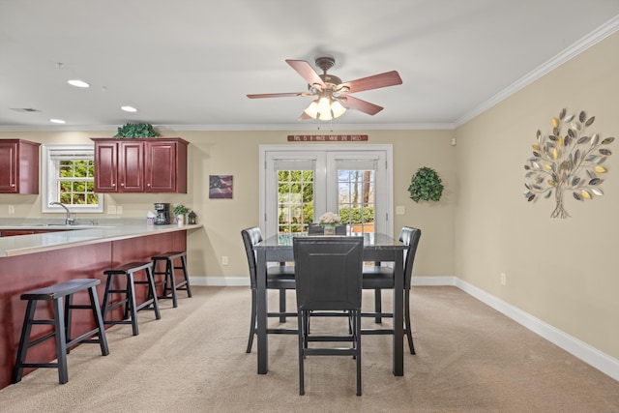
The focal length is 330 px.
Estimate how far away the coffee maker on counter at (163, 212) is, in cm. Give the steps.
Endpoints: (162, 202), (162, 225)
Actual size: about 33.1 cm
Size in pixels = 225 - 202 = 23 px
Depth = focal length * actual size / size in pixels = 330 * 33.1 / 23 = 474.9 cm
